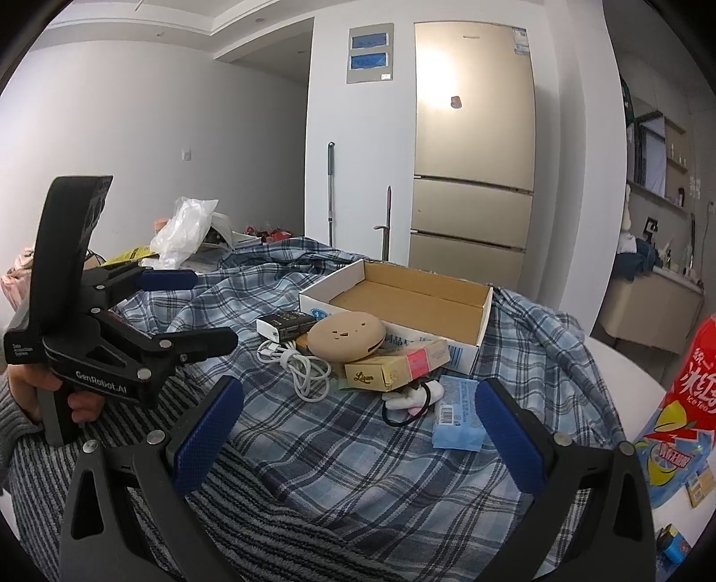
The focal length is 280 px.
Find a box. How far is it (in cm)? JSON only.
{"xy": [384, 372], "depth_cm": 21.5}
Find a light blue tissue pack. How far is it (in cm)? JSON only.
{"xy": [458, 429], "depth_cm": 18.8}
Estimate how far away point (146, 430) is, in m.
0.15
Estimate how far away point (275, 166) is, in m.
3.15
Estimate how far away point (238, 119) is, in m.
2.41
